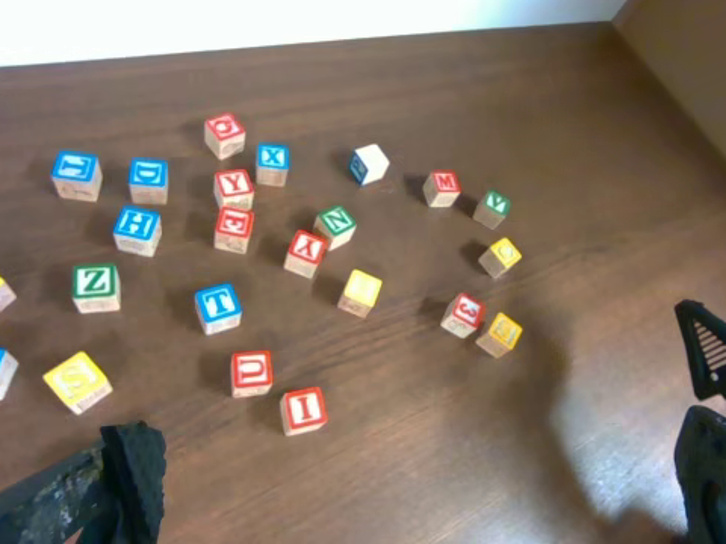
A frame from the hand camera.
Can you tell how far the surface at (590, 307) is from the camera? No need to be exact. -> 59 centimeters
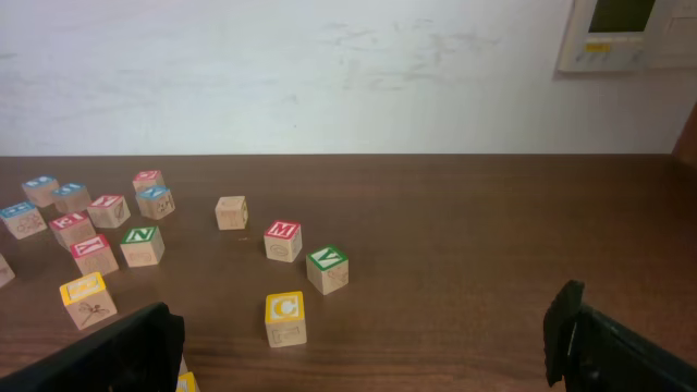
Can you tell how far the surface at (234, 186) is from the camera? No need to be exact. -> 53 centimeters
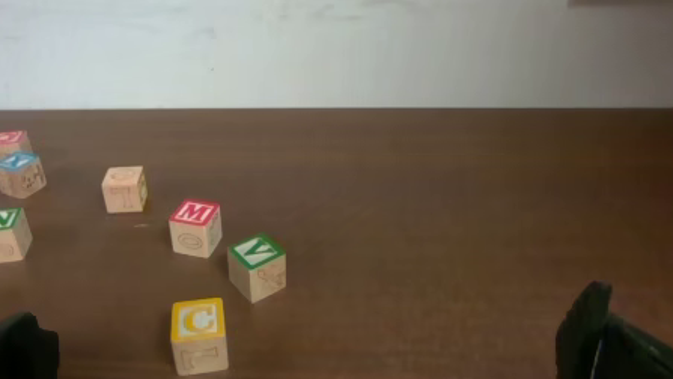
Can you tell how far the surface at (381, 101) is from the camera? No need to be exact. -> 63 centimeters
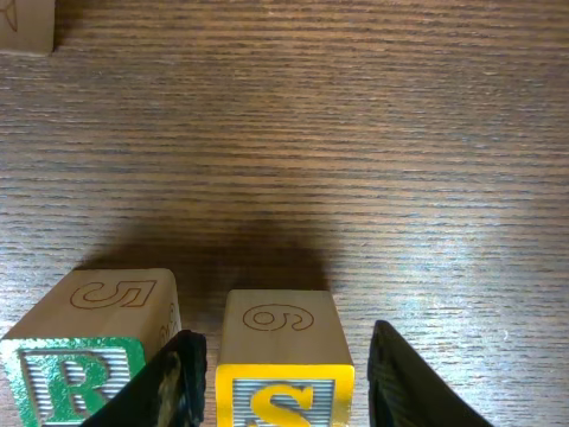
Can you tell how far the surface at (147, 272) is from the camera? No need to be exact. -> 10 centimeters
